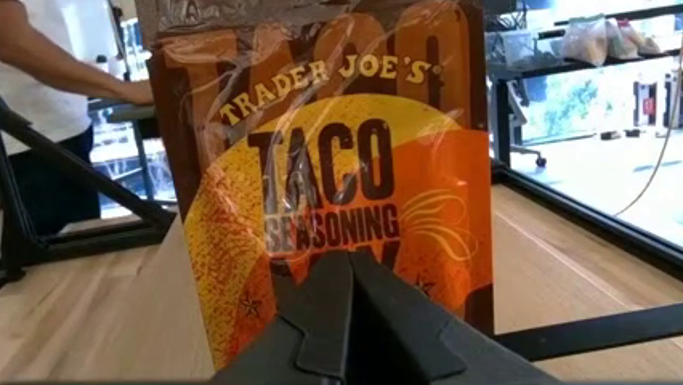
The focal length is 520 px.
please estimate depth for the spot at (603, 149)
3657 mm from the camera.

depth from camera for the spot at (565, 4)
I'd estimate 3626 mm.

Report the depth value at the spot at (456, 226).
Around 128 mm.

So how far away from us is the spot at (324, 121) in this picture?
Around 124 mm.

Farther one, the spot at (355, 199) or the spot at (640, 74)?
It's the spot at (640, 74).

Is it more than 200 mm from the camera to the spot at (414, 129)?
No.

